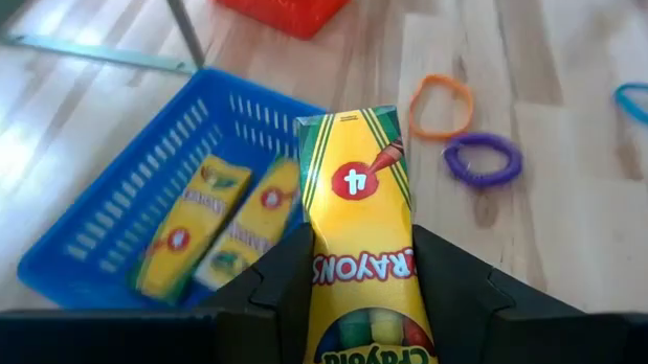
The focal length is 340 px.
Going straight from the yellow cardboard crayon box at (359,225) to pixel (91,155) covers 254 mm.
The camera is separated from the yellow cardboard crayon box at (359,225) by 96 mm.
From the viewpoint of this photo, pixel (79,263) is 180 mm away.
The depth of pixel (210,87) is 220 mm.
Pixel (305,254) sits 84 mm from the camera.
In the real scene, pixel (79,263) and pixel (210,87) are separated by 126 mm, point to point.
Measured from the camera, pixel (363,145) is 111 mm away.
The camera sees pixel (91,155) at a depth of 261 mm.
